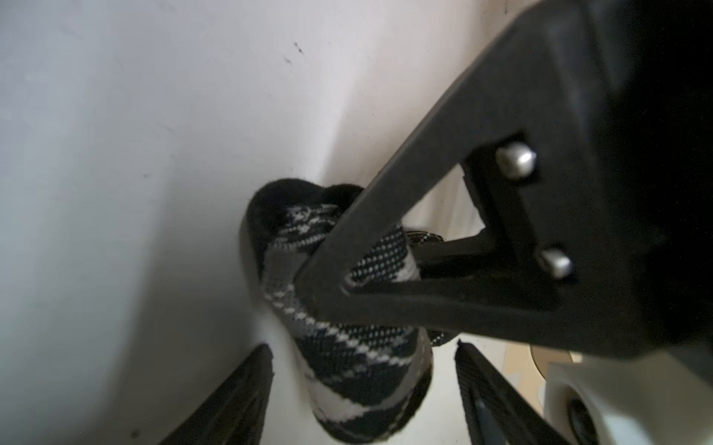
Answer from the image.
Where along the depth axis is pixel [176, 195], counting from the camera, in millimeters?
68 millimeters.

Please verify whether the lens is less than 30 millimeters from pixel [131, 386].
No.

What's the z-distance of pixel [114, 342] from the camera, in millimeters?
64 millimeters.

